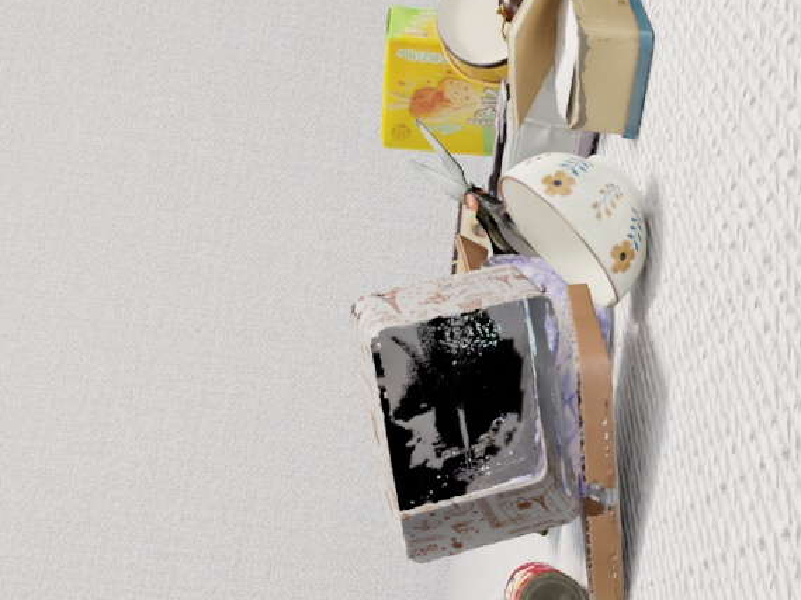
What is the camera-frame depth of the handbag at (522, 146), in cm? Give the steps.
Edges: (554, 73), (529, 254)
Actual span parallel to the image plane: about 17.8 cm
Apparent span = sqrt((554 - 529)^2 + (254 - 73)^2) = 183 px
Focal length: about 1290 px
Depth = focal length * actual span / apparent span = 1290 * 17.8 / 183 = 125.5 cm
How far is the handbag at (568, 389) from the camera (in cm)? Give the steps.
Edges: (484, 259), (586, 493)
Actual span parallel to the image plane: about 20.2 cm
Apparent span = sqrt((586 - 484)^2 + (493 - 259)^2) = 255 px
Depth = focal length * actual span / apparent span = 1290 * 20.2 / 255 = 102.2 cm
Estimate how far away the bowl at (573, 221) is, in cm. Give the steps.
Edges: (510, 168), (635, 283)
Actual span parallel to the image plane: about 11.3 cm
Apparent span = sqrt((635 - 510)^2 + (283 - 168)^2) = 170 px
Depth = focal length * actual span / apparent span = 1290 * 11.3 / 170 = 85.7 cm
